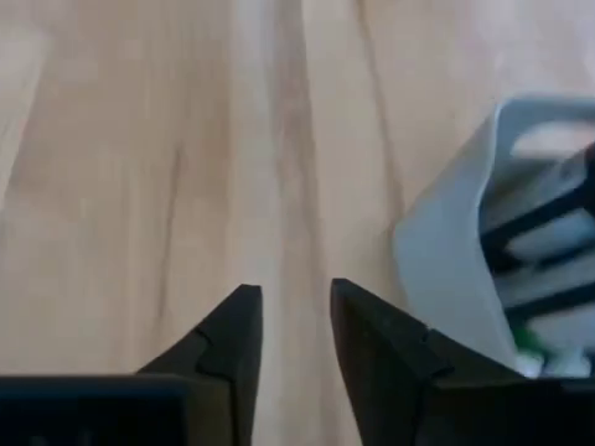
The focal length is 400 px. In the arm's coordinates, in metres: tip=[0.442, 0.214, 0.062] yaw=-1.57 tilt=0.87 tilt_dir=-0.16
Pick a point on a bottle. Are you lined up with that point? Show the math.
Bottle: at (583, 203)
Spot straight below the gripper: (254, 342)
Gap right in the picture ≈ 0.113 m
Gap up in the picture ≈ 0.043 m
Picture right, in the arm's axes = (cos(yaw), sin(yaw)) = (cos(-1.57), sin(-1.57)) = (0.001, -1.000)
Picture up, in the arm's axes = (-sin(yaw), cos(yaw)) = (1.000, 0.001)
Move = gap right × picture right + gap up × picture up = 0.113 × (0.001, -1.000) + 0.043 × (1.000, 0.001) = (0.043, -0.113) m
Goal = tip + move = (0.442, 0.214) + (0.043, -0.113) = (0.485, 0.101) m
Distance to move = √(0.043² + (-0.113)²) = 0.121 m
Lined up (within 0.02 m)? 0.121 ≥ 0.02, so no
